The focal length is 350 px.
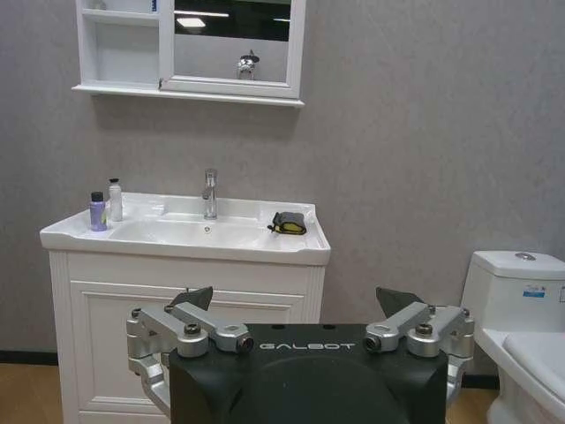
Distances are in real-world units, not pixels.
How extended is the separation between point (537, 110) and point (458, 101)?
305 millimetres

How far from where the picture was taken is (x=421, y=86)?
1245mm

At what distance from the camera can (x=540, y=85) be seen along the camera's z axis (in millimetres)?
1248

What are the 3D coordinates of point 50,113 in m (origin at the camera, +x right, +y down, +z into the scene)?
(-0.831, -0.372, 1.253)

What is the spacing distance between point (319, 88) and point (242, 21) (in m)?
0.34

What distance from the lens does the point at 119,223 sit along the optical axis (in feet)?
3.74

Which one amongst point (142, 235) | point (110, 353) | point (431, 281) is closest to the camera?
point (110, 353)

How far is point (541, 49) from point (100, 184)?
170.2 cm

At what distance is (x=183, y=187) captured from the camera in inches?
52.45

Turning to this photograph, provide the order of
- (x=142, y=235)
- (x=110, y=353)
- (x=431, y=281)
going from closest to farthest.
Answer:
(x=110, y=353) → (x=142, y=235) → (x=431, y=281)

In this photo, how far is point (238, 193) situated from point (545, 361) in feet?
4.04

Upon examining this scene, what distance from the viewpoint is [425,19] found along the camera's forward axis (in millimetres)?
1190

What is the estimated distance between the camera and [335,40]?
3.950ft

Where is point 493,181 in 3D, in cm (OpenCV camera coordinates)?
(85.3, -13.0, 133.8)

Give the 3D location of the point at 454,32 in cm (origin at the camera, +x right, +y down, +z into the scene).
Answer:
(62.7, -64.5, 120.1)

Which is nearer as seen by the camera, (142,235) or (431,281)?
(142,235)

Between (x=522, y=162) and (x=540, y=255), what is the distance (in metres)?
0.40

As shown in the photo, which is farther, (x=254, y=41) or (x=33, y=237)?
(x=33, y=237)

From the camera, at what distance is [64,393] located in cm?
100.2

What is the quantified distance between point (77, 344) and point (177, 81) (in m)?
0.86

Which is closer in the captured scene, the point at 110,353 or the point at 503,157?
the point at 110,353

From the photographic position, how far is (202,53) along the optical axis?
45.55 inches

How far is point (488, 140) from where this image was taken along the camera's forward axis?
4.258 ft
